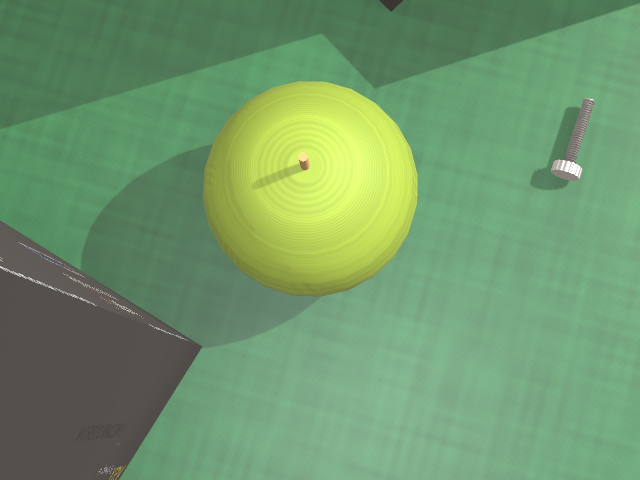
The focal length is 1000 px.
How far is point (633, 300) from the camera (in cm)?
32.6
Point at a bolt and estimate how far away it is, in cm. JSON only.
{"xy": [568, 164], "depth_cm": 32.5}
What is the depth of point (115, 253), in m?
0.335
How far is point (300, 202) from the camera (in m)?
0.275
